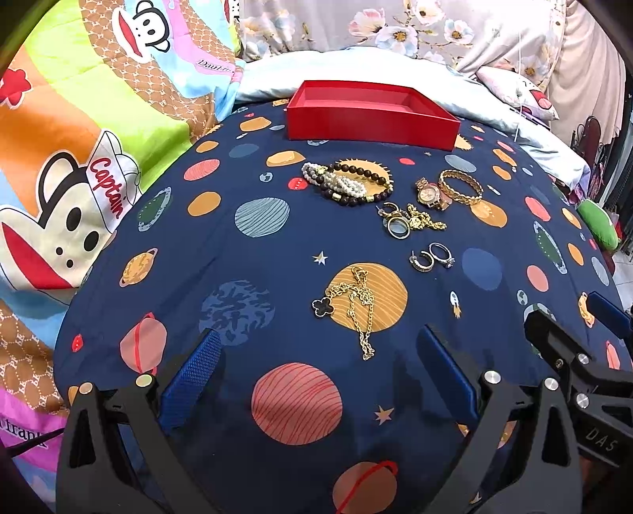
The surface at (406,99) — depth, in cm? Digits only.
=> 43.0
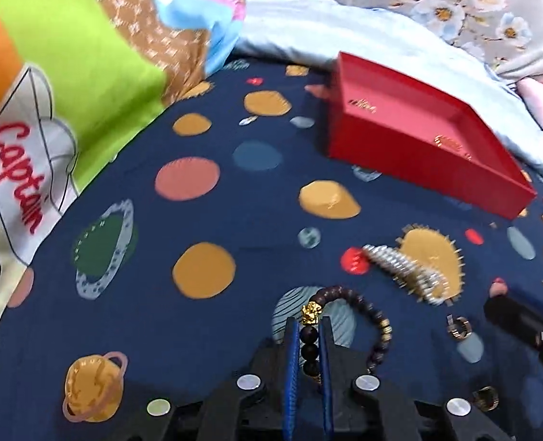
The surface at (352,192) — depth, in cm? Digits only.
=> 23.5
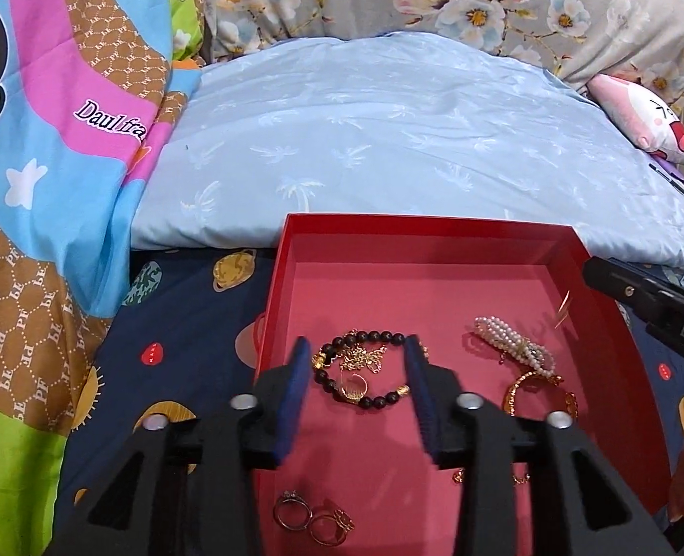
The surface at (527,76) — depth, in cm? Digits only.
=> 63.3
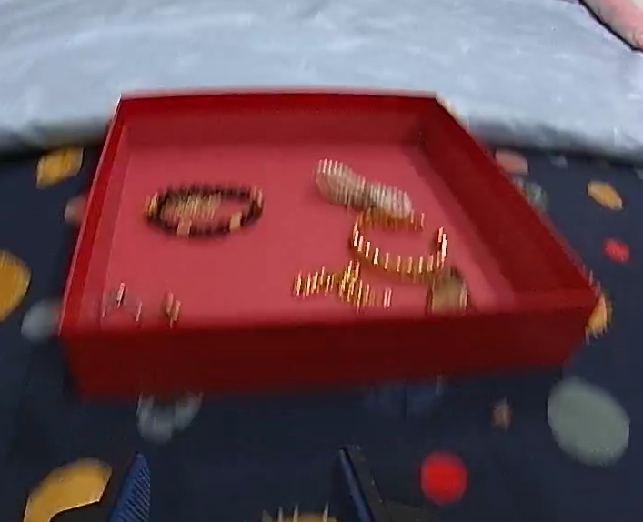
The surface at (548,416) — depth, in cm? Digits only.
=> 24.7
